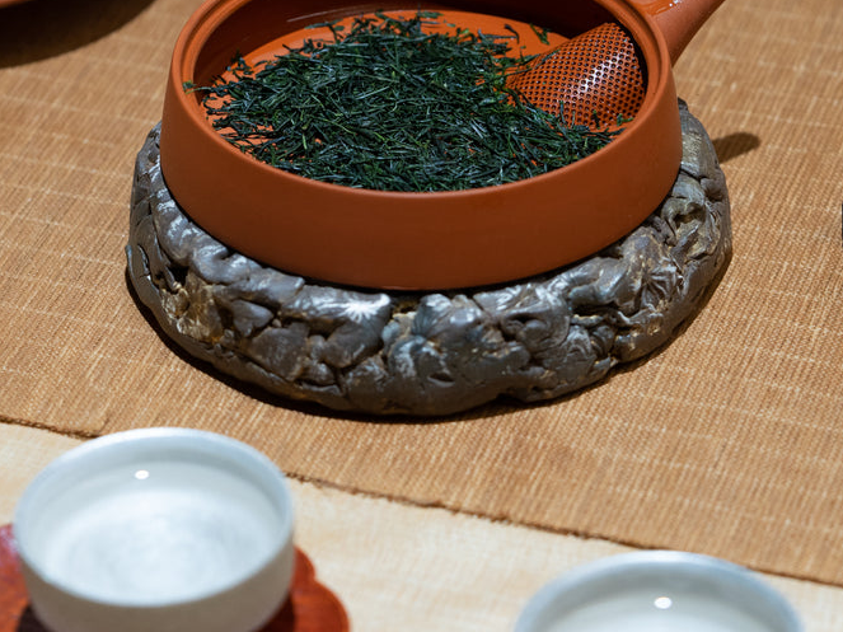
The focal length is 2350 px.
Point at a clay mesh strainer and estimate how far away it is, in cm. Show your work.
Position in the image: (588, 79)
Edge pixels: (510, 87), (645, 70)
Span in pixels = √((645 − 510)² + (87 − 70)²) = 136 px
Physical span ≈ 3.3 cm
Depth = focal length × physical span ÷ span in pixels = 2350 × 3.3 ÷ 136 = 57.0 cm
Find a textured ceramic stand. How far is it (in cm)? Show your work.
Position in the image: (432, 322)
Edge pixels: (158, 317), (702, 296)
Span in pixels = √((702 − 158)² + (317 − 296)²) = 544 px
Physical span ≈ 12.4 cm
Depth = focal length × physical span ÷ span in pixels = 2350 × 12.4 ÷ 544 = 53.6 cm
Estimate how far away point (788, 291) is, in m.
0.581
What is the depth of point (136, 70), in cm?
66.6
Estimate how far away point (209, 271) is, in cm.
53.9
